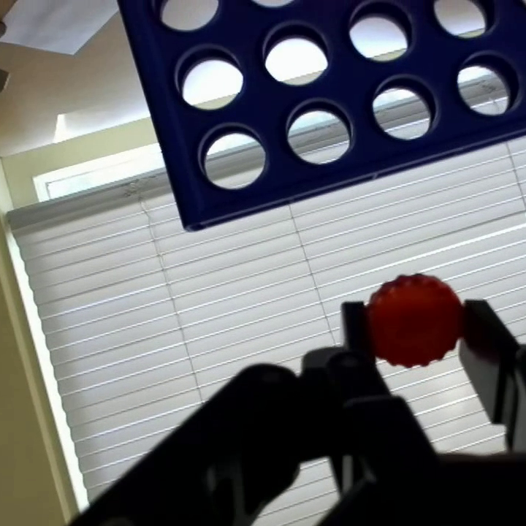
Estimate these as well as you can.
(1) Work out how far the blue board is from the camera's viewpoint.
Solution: ~21cm
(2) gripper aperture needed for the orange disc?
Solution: ~3cm
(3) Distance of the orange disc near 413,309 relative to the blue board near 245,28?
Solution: ~13cm
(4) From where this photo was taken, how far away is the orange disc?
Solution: ~15cm
